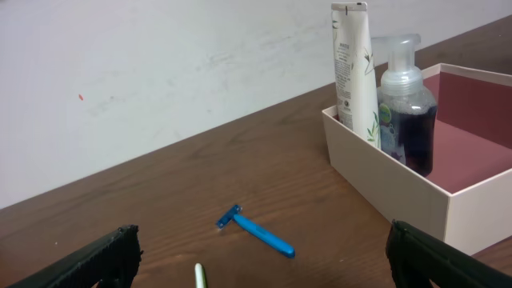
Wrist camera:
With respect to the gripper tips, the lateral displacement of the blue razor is 23 mm right.
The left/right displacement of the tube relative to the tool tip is 111 mm right.
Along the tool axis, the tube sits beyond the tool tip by 220 mm.
